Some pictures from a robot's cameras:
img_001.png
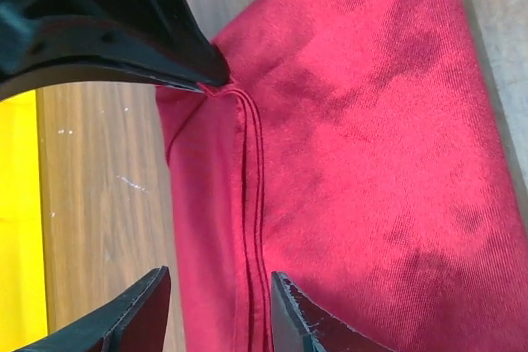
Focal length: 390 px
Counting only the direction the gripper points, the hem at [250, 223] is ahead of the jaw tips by 5 centimeters.
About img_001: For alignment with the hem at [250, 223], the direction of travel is right.
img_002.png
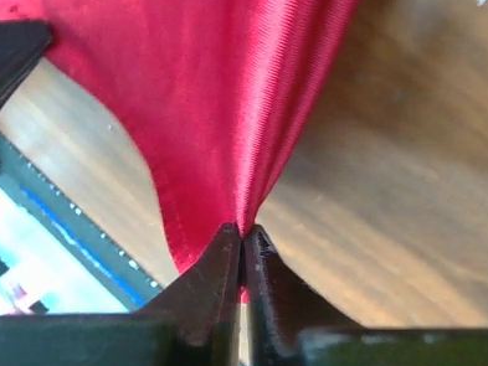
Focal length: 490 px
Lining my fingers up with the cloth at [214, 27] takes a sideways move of 1 centimeter left.
